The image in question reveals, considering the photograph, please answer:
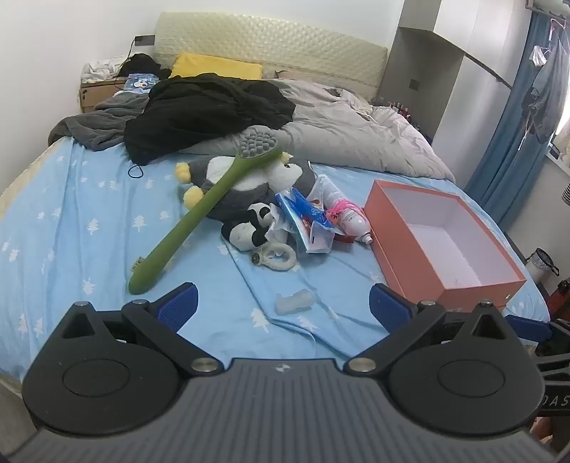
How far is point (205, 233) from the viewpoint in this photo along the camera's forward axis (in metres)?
0.520

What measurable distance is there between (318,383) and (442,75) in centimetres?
239.1

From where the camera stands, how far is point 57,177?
0.531 meters

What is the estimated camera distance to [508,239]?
1866mm

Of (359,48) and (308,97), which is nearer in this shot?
(308,97)

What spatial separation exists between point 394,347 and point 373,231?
1.817 feet

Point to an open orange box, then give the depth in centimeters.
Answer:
(445, 246), 65.4 centimeters

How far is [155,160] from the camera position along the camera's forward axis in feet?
2.286

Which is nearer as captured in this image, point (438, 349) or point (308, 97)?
point (438, 349)

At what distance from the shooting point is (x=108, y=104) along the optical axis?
2.897 ft

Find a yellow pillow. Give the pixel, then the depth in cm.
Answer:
(214, 66), 157.4 cm

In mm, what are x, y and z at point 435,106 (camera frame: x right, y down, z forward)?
(1241, -967, 1788)

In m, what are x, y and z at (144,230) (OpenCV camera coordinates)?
(-0.283, 0.014, 0.488)

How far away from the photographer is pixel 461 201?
649mm

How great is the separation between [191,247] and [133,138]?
42.7cm

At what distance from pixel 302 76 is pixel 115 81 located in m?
1.371

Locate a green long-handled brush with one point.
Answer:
(203, 210)

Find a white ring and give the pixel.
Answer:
(280,258)

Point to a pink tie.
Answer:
(340, 208)

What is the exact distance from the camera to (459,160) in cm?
202.2

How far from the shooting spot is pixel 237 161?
543 millimetres

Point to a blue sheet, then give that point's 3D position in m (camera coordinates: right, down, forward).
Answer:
[71, 232], at (-0.446, 0.017, 0.428)

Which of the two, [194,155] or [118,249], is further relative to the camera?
[194,155]
